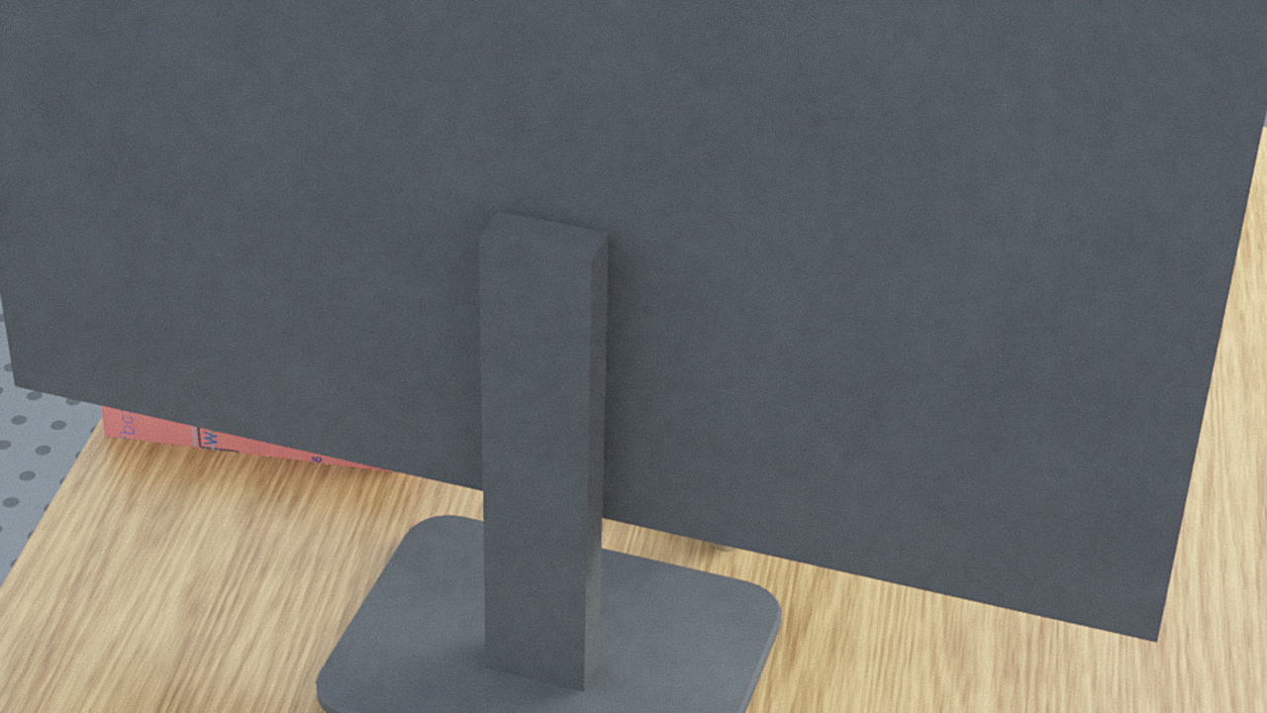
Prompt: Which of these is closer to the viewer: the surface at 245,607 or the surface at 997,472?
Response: surface at 997,472

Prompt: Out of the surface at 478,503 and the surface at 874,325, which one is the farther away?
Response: surface at 478,503

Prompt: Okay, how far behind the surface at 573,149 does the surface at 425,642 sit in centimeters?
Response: 18

